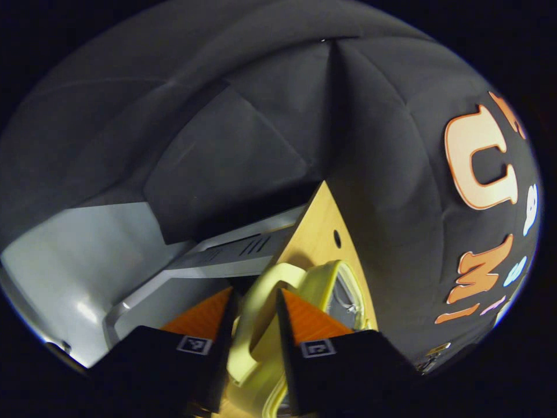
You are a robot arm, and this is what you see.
> camera-to-surface at column 264, row 104 minus camera-to-surface at column 275, row 258?
The front-to-back separation from the surface at column 275, row 258 back to the surface at column 264, row 104 is 203mm.
> What's the z-distance of the suitcase handle near column 261, row 296 from the camera?
The picture puts the suitcase handle near column 261, row 296 at a depth of 135mm.
> From this vantage point, how far off is the surface at column 253, row 227?
The distance from the camera to the surface at column 253, row 227 is 658mm.
> Which is nearer to the camera, would you say: the surface at column 366, row 266 or the surface at column 167, row 148?
Between the surface at column 366, row 266 and the surface at column 167, row 148, the one that comes first in depth is the surface at column 167, row 148.
> What's the straight distance from the suitcase handle near column 261, row 296 over to the surface at column 167, row 148?
A string stretched from the suitcase handle near column 261, row 296 to the surface at column 167, row 148 would measure 582mm.
